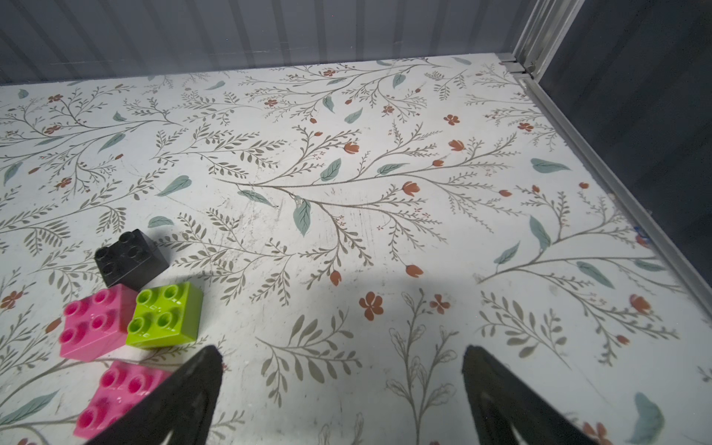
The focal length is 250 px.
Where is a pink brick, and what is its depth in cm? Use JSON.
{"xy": [97, 317], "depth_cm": 15.0}
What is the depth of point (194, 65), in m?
0.369
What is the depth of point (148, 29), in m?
0.337
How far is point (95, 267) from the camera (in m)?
0.193
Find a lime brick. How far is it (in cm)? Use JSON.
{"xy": [164, 323], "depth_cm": 15.1}
